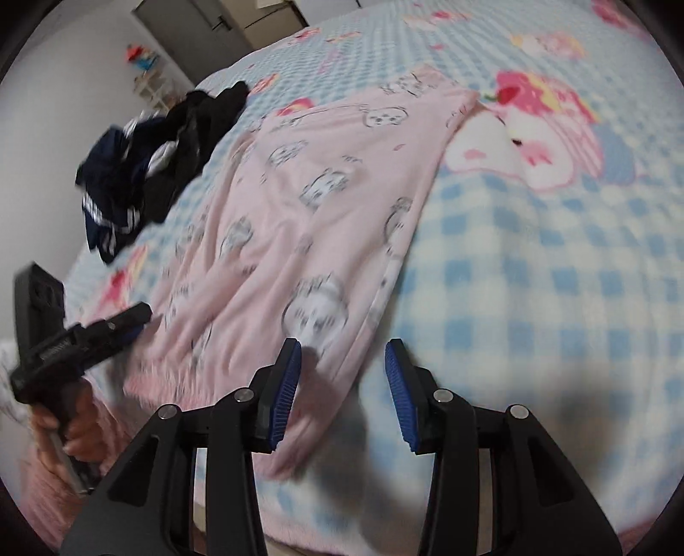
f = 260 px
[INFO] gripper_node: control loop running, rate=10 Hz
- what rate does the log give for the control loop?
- The log gives a control loop rate of 10 Hz.
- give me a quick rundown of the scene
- A pink garment with cartoon animal faces is spread out on a bed with a blue and white checked cover that has cartoon characters on it. A pile of dark clothes sits toward the back left, and a hand holding a black gripper device reaches in from the left edge. The camera's own black gripper jaws are open in the foreground.
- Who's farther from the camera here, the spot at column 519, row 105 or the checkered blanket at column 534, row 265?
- The spot at column 519, row 105 is further away.
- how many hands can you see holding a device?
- just one
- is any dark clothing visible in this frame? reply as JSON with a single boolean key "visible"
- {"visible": true}
